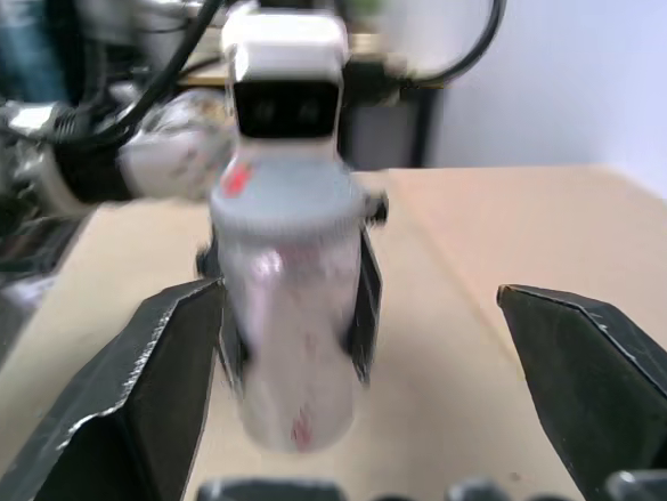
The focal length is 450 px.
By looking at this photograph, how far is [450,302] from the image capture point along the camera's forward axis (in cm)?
41.2

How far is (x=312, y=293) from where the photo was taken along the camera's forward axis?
0.145 metres

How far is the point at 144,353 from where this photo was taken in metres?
0.064

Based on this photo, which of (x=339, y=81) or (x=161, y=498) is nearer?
(x=161, y=498)

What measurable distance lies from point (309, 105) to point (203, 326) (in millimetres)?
112

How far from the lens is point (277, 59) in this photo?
0.523ft

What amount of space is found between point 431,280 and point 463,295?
34 millimetres

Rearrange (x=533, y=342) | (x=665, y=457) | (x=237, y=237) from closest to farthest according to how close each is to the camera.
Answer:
1. (x=665, y=457)
2. (x=533, y=342)
3. (x=237, y=237)

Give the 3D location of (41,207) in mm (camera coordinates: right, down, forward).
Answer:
(-183, -27, 278)

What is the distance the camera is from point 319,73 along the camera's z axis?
16.3cm

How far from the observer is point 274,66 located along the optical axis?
0.160 metres

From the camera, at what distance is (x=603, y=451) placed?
0.069 meters

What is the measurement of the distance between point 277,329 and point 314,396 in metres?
0.036

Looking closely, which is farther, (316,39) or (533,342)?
(316,39)

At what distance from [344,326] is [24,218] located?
23.5 cm

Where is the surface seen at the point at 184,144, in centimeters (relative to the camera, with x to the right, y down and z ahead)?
(-8.8, -6.3, 26.5)

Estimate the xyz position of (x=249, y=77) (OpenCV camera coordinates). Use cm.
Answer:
(-3.0, -6.2, 16.0)

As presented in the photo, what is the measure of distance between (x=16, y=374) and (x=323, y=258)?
0.920 feet

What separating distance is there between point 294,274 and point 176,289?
0.197ft

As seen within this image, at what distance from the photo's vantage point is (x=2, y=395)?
0.939ft

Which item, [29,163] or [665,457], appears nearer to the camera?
[665,457]

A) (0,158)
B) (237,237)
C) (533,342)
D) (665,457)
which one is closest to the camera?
(665,457)

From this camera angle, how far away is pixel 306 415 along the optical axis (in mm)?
172
